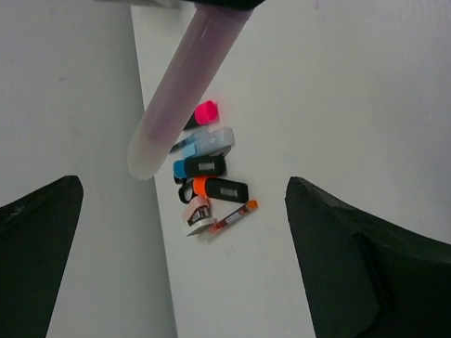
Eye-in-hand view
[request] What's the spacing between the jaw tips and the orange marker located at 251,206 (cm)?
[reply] 27.1 centimeters
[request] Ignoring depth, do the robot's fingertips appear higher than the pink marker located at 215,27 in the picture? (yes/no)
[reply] No
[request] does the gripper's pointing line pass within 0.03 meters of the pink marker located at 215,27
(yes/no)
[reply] No
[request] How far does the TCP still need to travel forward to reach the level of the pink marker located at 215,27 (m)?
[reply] 0.022 meters
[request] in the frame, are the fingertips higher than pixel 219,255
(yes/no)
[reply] Yes
